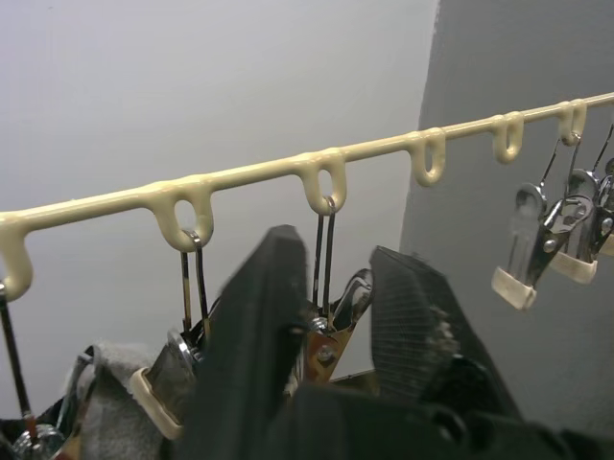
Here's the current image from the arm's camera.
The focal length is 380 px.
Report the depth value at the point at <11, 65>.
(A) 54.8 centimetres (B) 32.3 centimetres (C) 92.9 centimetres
A

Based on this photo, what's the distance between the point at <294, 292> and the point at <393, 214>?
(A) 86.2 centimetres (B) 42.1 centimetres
A

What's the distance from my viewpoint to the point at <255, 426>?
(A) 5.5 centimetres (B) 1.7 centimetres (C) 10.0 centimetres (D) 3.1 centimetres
A

